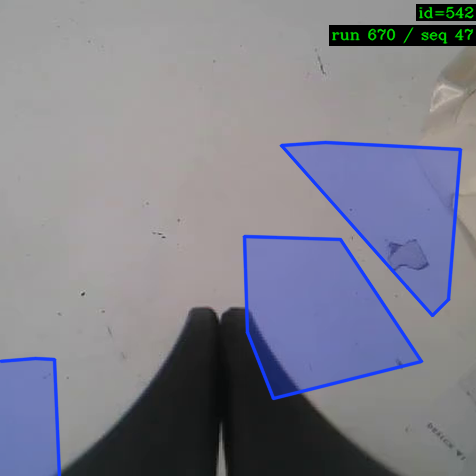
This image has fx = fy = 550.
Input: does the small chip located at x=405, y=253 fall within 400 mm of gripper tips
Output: Yes.
